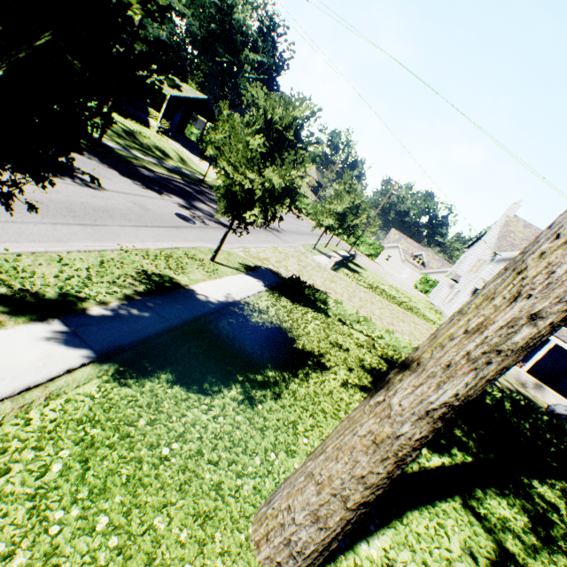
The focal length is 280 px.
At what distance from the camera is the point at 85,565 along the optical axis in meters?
2.62

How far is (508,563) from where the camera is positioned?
4.55 meters

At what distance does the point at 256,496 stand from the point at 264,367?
2.93m

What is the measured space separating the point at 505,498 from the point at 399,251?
61.5m

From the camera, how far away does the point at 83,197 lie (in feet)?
32.0

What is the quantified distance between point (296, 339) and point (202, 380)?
12.7 feet

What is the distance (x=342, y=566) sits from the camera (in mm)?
3502

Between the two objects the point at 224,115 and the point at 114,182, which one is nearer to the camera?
the point at 114,182

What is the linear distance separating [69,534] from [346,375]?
651 centimetres

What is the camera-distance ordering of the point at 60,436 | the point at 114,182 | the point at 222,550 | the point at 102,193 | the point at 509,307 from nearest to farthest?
1. the point at 509,307
2. the point at 222,550
3. the point at 60,436
4. the point at 102,193
5. the point at 114,182

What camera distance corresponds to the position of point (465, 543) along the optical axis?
4535 millimetres

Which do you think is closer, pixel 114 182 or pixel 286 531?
pixel 286 531

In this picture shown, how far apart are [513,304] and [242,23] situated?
3761 inches

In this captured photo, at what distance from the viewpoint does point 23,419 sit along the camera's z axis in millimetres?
3465

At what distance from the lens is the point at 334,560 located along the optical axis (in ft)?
11.7

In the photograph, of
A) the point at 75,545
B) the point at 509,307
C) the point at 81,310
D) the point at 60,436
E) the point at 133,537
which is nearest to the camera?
the point at 509,307

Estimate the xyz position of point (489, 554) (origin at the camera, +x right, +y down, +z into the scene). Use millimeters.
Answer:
(3312, 4352, 4559)

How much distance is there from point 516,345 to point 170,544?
3860mm

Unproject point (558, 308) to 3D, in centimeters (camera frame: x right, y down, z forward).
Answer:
(199, 18, 205)

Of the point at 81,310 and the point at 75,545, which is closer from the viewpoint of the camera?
the point at 75,545

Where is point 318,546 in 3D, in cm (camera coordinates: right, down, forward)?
(37, 274, 296)

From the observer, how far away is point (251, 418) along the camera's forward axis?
511cm

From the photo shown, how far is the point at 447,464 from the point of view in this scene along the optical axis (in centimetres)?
619
